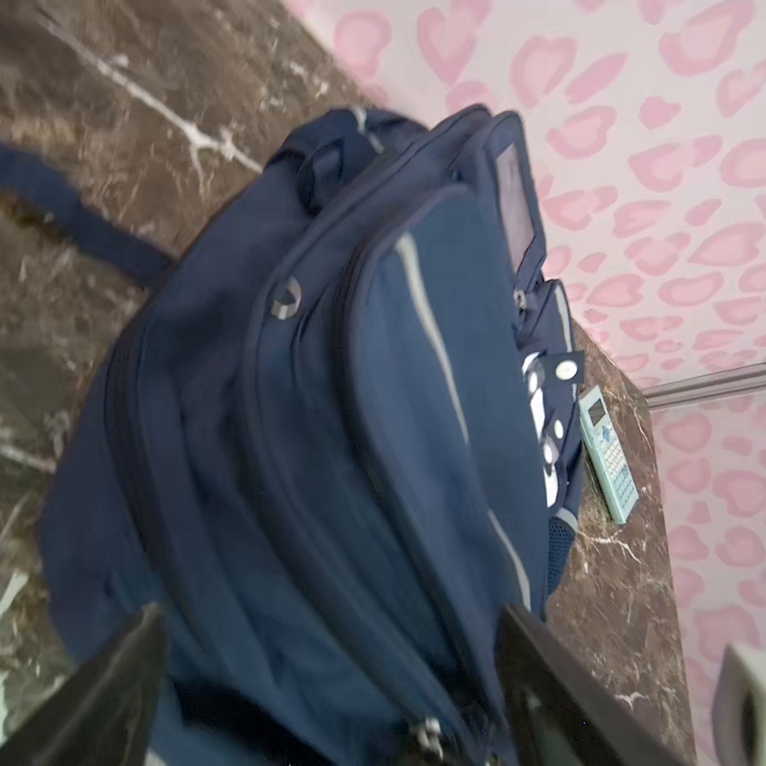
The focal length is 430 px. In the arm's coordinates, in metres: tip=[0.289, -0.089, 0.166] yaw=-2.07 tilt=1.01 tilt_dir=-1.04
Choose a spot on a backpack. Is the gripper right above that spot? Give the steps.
Backpack: at (324, 301)
Where the gripper would land: (126, 583)
Offset right in the image ≈ 0.018 m
Offset up in the image ≈ 0.094 m
Image right, in the arm's axes = (cos(yaw), sin(yaw)) = (cos(-2.07), sin(-2.07)) = (-0.479, -0.878)
Image up, in the arm's axes = (-sin(yaw), cos(yaw)) = (0.878, -0.479)
Move = offset right · image right + offset up · image up = 0.018 · (-0.479, -0.878) + 0.094 · (0.878, -0.479) = (0.074, -0.061) m
New position = tip + move = (0.289, -0.089) + (0.074, -0.061) = (0.363, -0.150) m
Length of the move = √(0.074² + (-0.061)²) = 0.096 m
Lined up (within 0.02 m)? 0.096 ≥ 0.02, so no
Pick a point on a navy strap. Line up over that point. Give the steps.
Navy strap: at (9, 168)
Where the gripper would land: (126, 583)
Offset right in the image ≈ -0.086 m
Offset up in the image ≈ 0.184 m
Image right, in the arm's axes = (cos(yaw), sin(yaw)) = (cos(-2.07), sin(-2.07)) = (-0.479, -0.878)
Image up, in the arm's axes = (-sin(yaw), cos(yaw)) = (0.878, -0.479)
Move = offset right · image right + offset up · image up = -0.086 · (-0.479, -0.878) + 0.184 · (0.878, -0.479) = (0.203, -0.013) m
New position = tip + move = (0.289, -0.089) + (0.203, -0.013) = (0.492, -0.102) m
Length of the move = √(0.203² + (-0.013)²) = 0.203 m
Lined up to begin with (within 0.02 m)? 0.203 ≥ 0.02, so no
